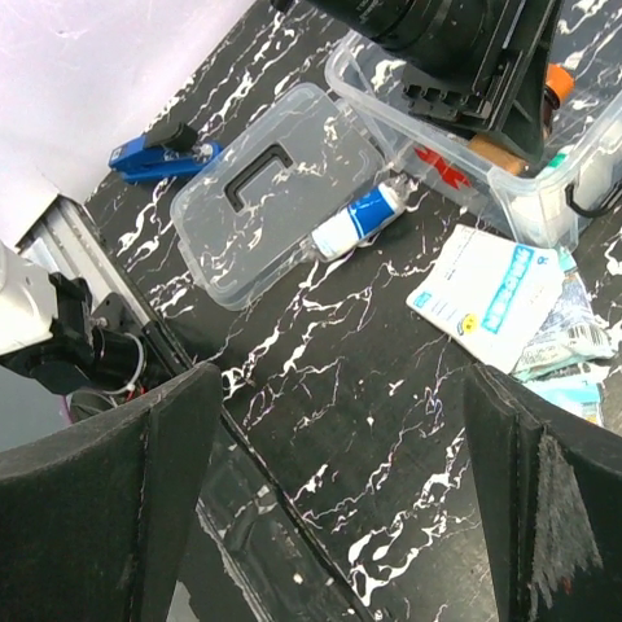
How far away along the pointing direction is the white packet seen at (490, 290) from the gripper fingertips?
a) 29 inches
b) 7 inches
c) 14 inches
d) 3 inches
b)

I'm aiming for the white packet seen at (490, 290): left or right from here?
a) left
b) right
b)

Tell me the along-axis distance from the gripper's tips to the orange cap seen at (559, 80).
a) 11 inches
b) 24 inches
c) 16 inches
a)

